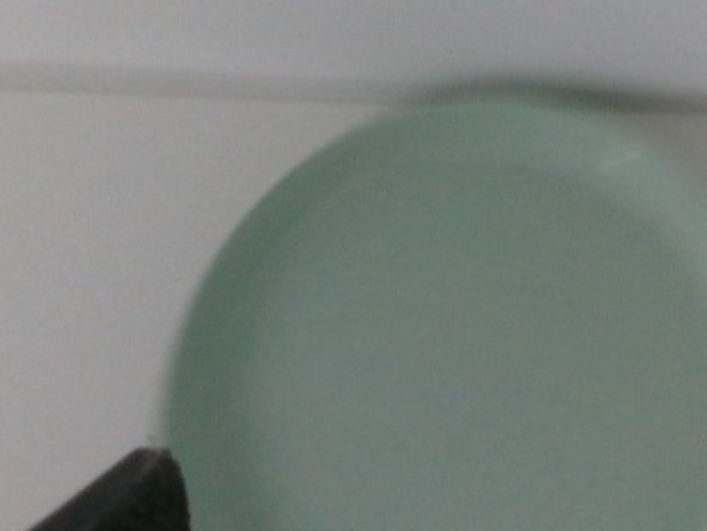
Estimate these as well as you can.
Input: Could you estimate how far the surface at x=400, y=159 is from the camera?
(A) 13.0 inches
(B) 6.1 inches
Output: (A) 13.0 inches
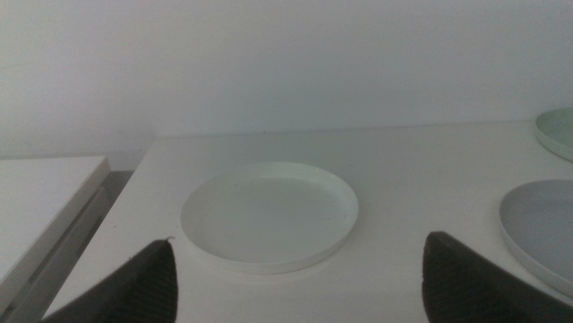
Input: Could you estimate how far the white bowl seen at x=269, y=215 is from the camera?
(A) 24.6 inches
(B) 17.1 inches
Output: (B) 17.1 inches
